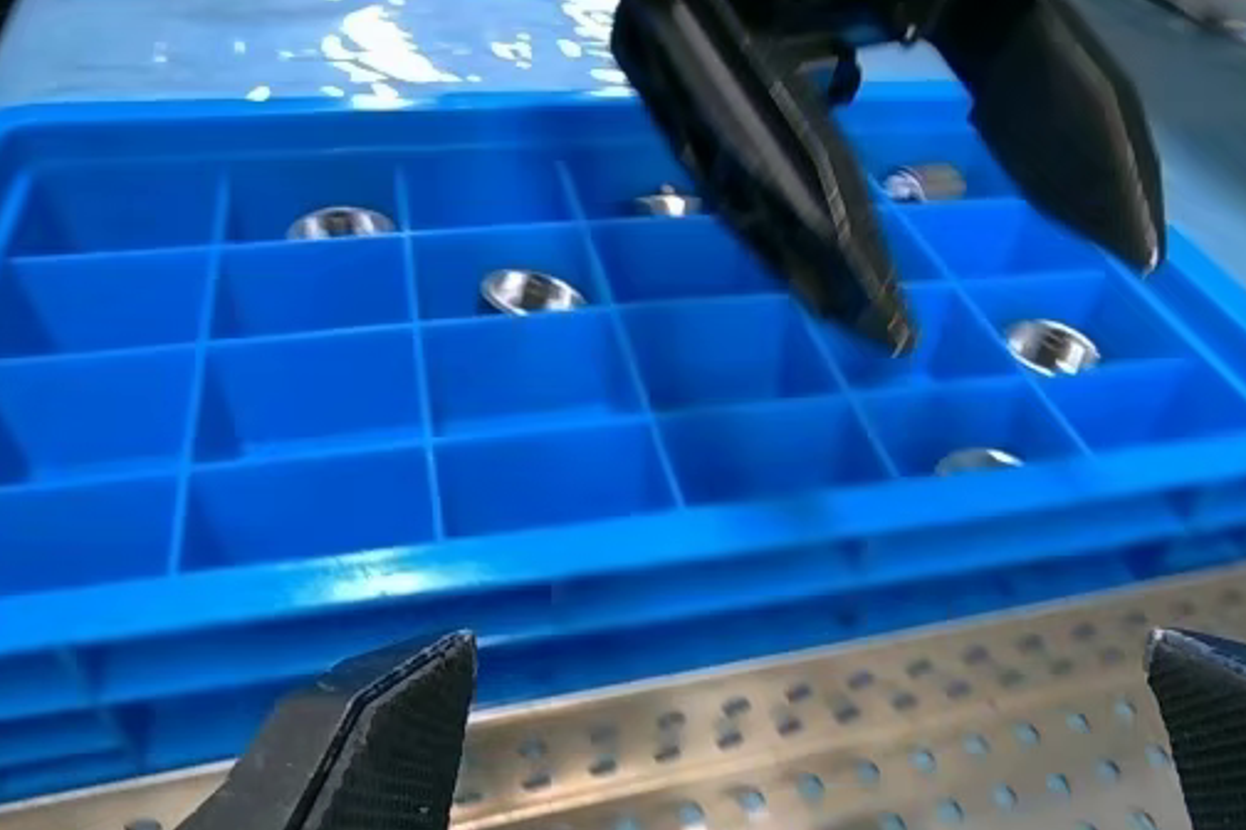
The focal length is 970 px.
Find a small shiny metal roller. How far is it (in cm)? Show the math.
Pixel: (515, 290)
Opposite edges: (480, 292), (579, 292)
Size in pixels = 579 − 480 = 99 px
Real size ≈ 3.1 cm
Distance from the camera = focal length × real size ÷ size in pixels = 970 × 3.1 ÷ 99 = 30.4 cm
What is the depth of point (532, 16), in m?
0.56
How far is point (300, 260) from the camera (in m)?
0.29
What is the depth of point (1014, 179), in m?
0.19
